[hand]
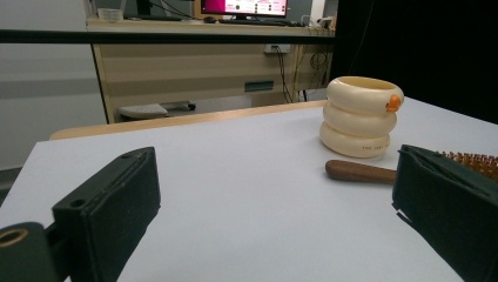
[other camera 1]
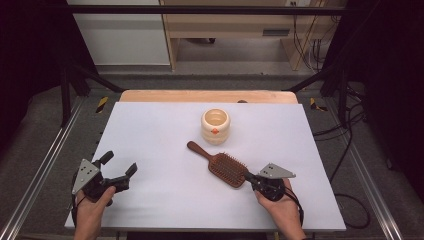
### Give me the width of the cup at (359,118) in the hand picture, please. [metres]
Close to 0.09 metres.

